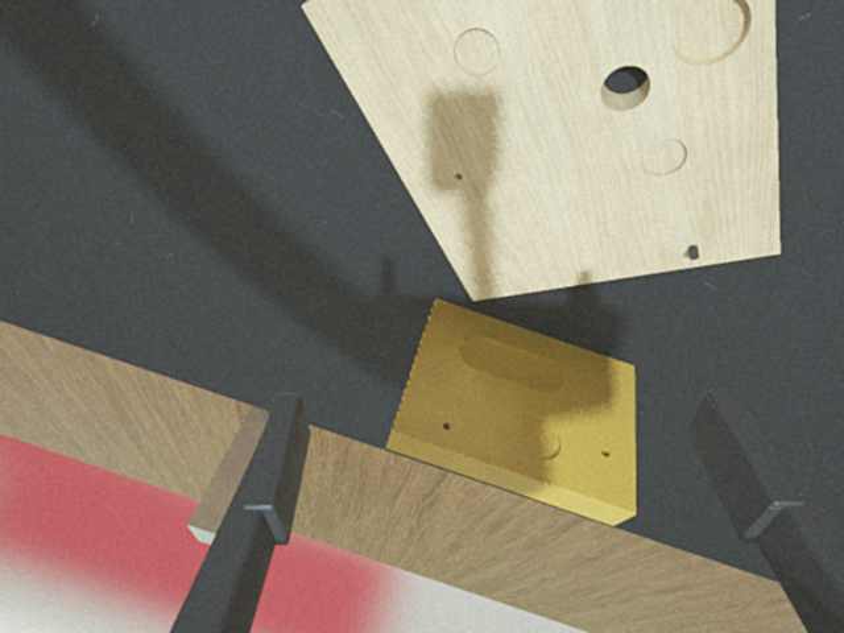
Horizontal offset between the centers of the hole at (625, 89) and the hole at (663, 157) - 39 mm
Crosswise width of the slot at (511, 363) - 30 mm
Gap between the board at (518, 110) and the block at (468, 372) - 29 mm
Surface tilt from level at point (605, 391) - 90 deg
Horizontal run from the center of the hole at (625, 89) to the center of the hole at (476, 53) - 66 mm
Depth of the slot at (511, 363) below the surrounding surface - 5 mm
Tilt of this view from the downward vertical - 52 deg
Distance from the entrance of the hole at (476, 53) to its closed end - 4 mm
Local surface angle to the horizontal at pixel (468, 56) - 0 deg
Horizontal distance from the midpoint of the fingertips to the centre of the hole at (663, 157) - 54 mm
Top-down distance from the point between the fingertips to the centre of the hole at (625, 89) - 32 mm
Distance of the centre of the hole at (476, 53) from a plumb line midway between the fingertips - 46 mm
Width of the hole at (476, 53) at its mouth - 21 mm
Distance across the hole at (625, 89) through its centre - 20 mm
